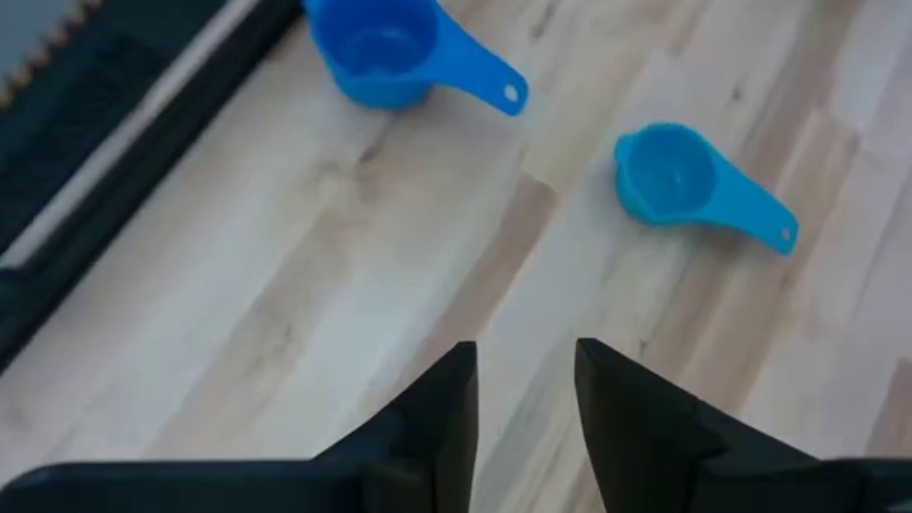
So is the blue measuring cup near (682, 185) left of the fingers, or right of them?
right
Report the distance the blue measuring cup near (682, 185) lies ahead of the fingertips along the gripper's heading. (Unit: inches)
9.6
